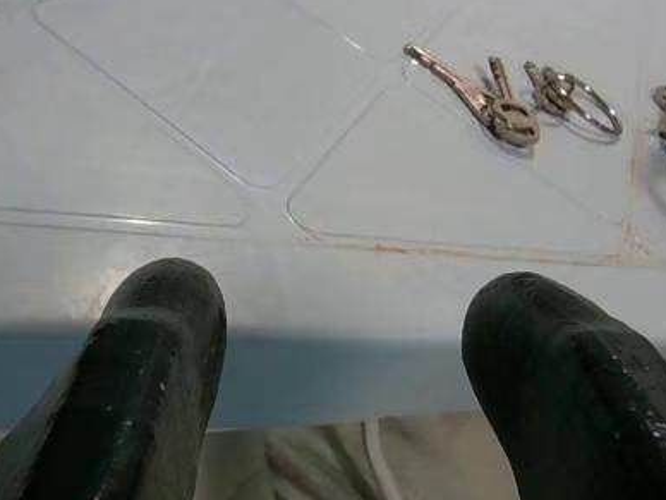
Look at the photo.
Operator: So how far is point (124,394) from point (483,361)? (in centimeters)
Robot: 5.5
Operator: Is point (483,361) nearer the camera than point (641,133), or is it the reverse?
Robot: point (483,361)
Operator: How far back from the lens is point (124,394)? (in centimeters)
Robot: 6.6
Operator: what's the real distance point (230,160) to point (74,378)
(in centimeters)
Robot: 14.5
Operator: I'm wondering how far point (641,133) is from point (407,291). (in centimeters)
Robot: 19.2
Operator: More than 4 centimetres between the camera and point (74,378)? (Y/N)
Robot: Y
Operator: Work out how far point (498,332) is from the camera's viewpoint. (in centimeters)
Robot: 9.8
Operator: If I'm looking through this camera, how far away is point (407,291)? (in centimeters)
Robot: 19.6
